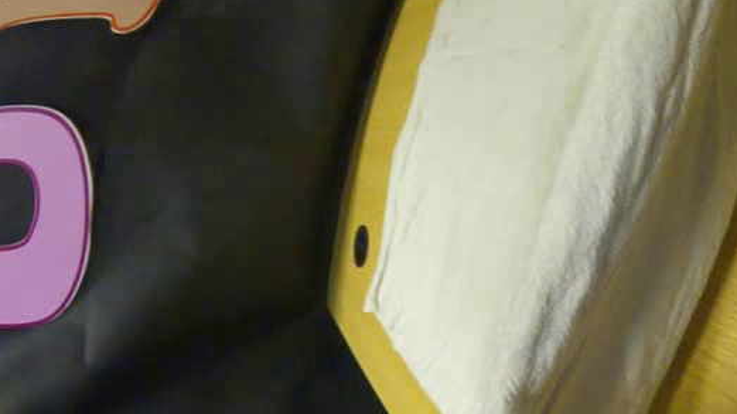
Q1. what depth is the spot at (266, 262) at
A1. Approx. 24 in

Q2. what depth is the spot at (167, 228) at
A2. Approx. 21 in

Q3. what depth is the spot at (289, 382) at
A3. Approx. 25 in

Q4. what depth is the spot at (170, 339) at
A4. Approx. 21 in

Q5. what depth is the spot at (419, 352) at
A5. Approx. 14 in

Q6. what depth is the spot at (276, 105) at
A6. Approx. 23 in

